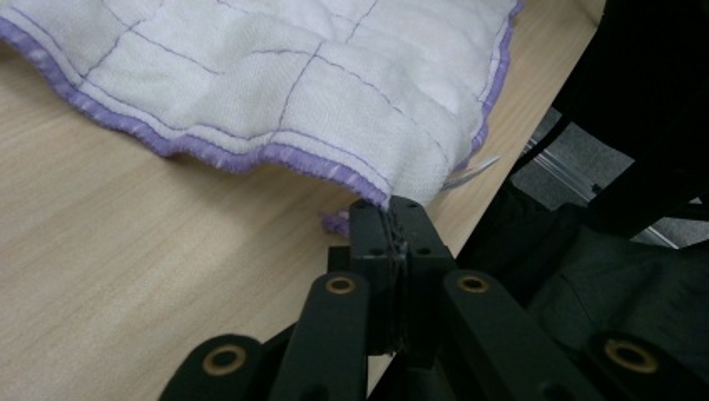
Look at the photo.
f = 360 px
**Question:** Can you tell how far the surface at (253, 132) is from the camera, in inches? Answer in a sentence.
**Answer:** The surface at (253, 132) has a depth from the camera of 4.1 in.

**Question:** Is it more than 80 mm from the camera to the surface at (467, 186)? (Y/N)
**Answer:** Y.

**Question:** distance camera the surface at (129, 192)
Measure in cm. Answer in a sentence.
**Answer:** In this image, the depth of the surface at (129, 192) is roughly 12.1 cm.

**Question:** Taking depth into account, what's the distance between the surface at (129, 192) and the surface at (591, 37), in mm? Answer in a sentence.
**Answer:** The surface at (129, 192) and the surface at (591, 37) are 371 mm apart.

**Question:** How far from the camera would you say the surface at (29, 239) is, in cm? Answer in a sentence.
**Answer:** The surface at (29, 239) has a depth from the camera of 10.5 cm.

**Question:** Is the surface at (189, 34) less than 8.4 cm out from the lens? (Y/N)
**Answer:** N.

